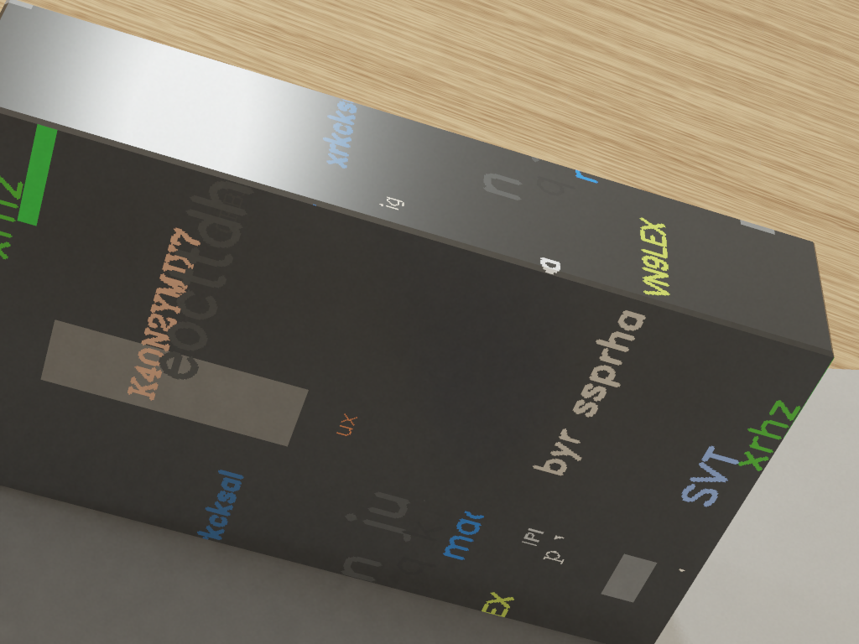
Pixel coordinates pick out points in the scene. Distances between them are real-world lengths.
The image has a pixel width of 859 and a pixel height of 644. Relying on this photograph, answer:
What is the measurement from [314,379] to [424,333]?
2.6cm

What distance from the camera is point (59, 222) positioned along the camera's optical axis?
1.118 feet

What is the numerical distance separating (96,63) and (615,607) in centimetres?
16.7

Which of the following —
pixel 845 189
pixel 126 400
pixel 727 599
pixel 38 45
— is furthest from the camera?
pixel 845 189

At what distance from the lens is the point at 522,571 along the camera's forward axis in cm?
39.5

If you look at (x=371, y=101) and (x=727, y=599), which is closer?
(x=727, y=599)

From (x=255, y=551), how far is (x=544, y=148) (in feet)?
5.254

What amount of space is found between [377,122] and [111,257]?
0.060m

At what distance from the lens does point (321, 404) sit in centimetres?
36.7

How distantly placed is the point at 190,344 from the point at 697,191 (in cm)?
169.0

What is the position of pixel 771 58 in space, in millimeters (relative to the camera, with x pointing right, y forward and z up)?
(444, 2299, 343)

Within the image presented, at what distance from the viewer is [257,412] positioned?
369mm

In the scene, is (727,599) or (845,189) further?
(845,189)

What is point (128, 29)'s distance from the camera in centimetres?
189.0

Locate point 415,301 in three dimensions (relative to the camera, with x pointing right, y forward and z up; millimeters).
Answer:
(-3, 348, 4)

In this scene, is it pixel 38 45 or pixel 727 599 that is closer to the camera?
pixel 38 45

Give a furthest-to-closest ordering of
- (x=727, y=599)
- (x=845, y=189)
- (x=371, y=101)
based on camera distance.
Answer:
(x=845, y=189) → (x=371, y=101) → (x=727, y=599)

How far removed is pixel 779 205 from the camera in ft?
6.686

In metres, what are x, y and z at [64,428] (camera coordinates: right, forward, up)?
(-0.078, 0.376, -0.023)

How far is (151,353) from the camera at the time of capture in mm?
361

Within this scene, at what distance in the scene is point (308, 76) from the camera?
6.334ft

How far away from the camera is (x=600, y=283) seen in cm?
34.3
